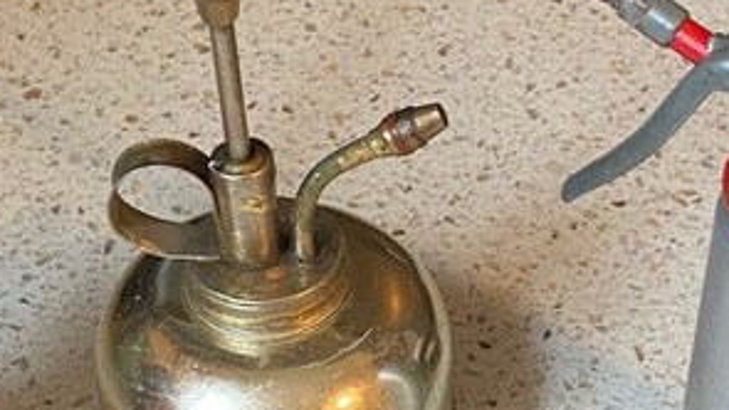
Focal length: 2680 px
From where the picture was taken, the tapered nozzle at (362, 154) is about 26.2 inches away.
